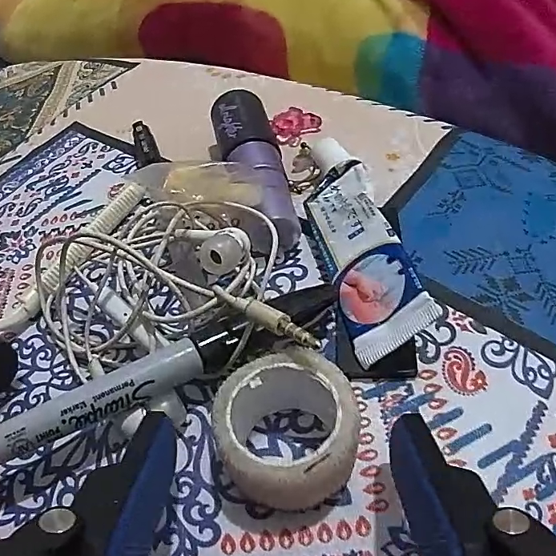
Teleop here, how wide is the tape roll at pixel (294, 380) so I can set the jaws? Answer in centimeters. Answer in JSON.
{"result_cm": 3.5}
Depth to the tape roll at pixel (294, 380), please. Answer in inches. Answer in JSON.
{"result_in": 4.9}
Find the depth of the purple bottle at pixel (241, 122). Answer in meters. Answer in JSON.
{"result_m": 0.197}
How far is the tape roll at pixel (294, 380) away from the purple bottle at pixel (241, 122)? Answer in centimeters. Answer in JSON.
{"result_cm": 12.1}
